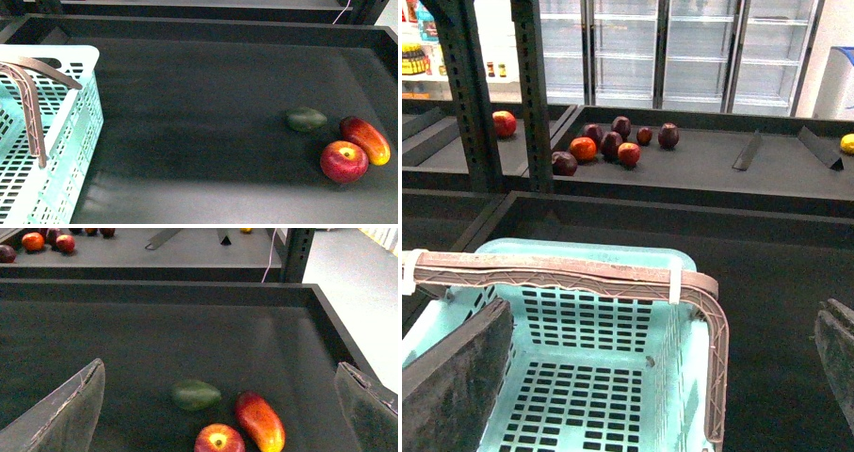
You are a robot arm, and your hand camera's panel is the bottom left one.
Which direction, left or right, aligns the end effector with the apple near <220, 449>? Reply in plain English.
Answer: In the photo, the apple near <220, 449> is found to the right of the gripper.
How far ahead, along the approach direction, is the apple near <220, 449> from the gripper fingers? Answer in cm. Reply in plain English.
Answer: The remaining forward travel before the fingers are even with the apple near <220, 449> is 18.3 centimetres.
